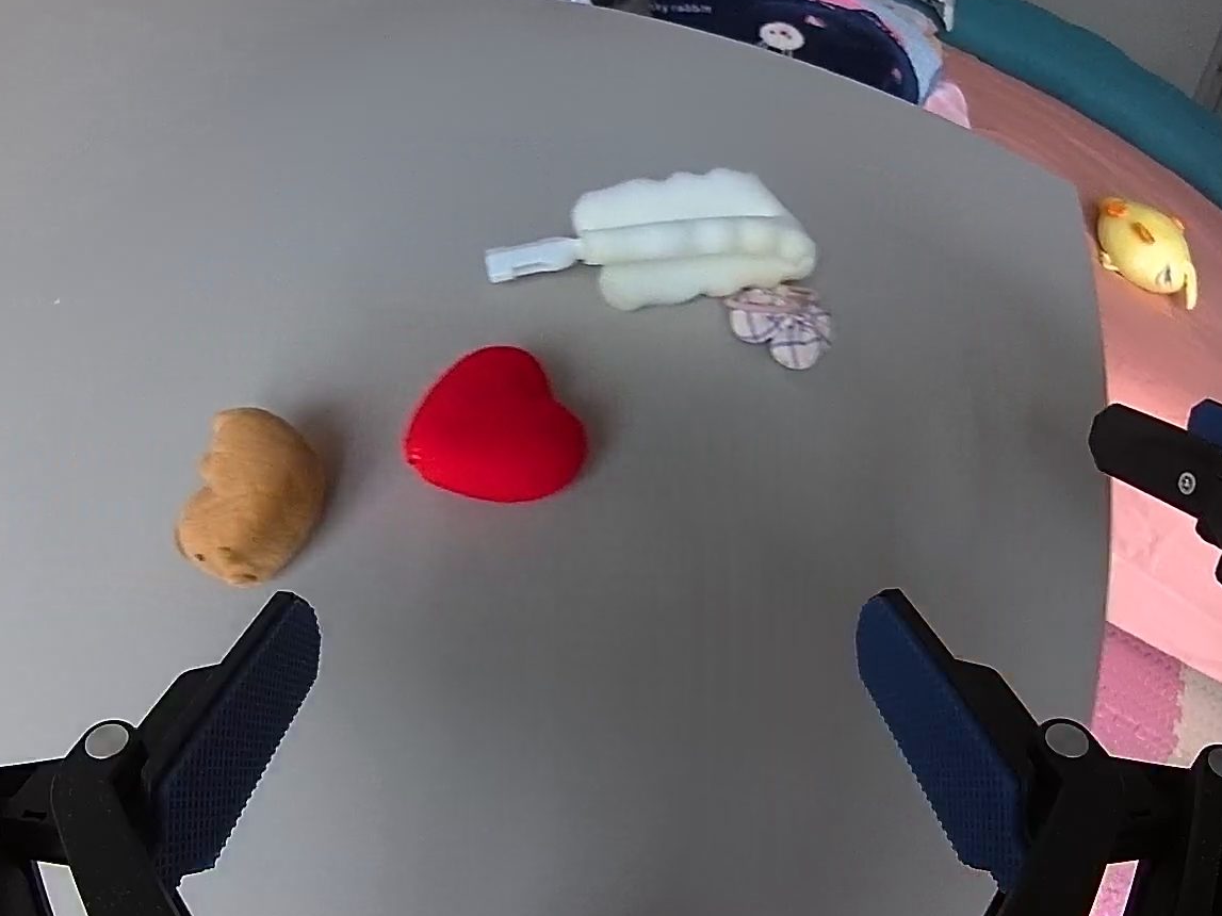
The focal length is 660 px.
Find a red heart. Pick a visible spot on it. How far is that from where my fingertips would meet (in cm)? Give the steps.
Where the fingertips would meet: pixel (589, 601), depth ≈ 13.1 cm
Red heart: pixel (490, 431), depth ≈ 16.7 cm
Forward = object depth - fingertip depth = 16.7 - 13.1 = 3.6 cm
Right of the fingertips ≈ -2.5 cm
Down from the fingertips ≈ -3.4 cm
Total distance = √(forward² + right² + down²) = √(3.6² + (-2.5)² + (-3.4)²) = 5.5 cm
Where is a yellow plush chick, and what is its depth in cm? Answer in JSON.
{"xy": [1141, 240], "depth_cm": 74.2}
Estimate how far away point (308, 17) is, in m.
0.339
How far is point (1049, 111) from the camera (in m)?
1.239
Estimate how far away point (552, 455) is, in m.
0.171
